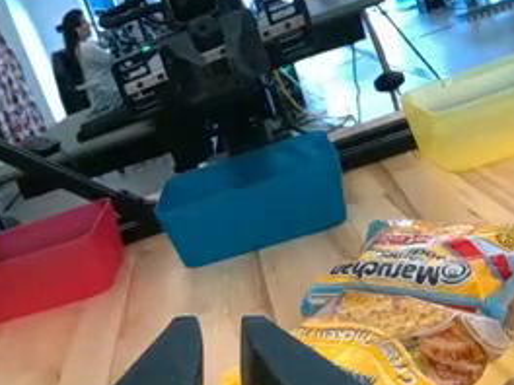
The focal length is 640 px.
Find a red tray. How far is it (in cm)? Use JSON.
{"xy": [43, 265], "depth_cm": 65.2}
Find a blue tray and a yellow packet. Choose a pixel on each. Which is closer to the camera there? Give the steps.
Blue tray: at (238, 207), depth ≈ 60.3 cm
Yellow packet: at (433, 354), depth ≈ 32.0 cm
Compare the depths: 32.0 < 60.3
Answer: yellow packet
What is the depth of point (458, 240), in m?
0.404
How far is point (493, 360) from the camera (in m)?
0.305
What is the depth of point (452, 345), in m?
0.319
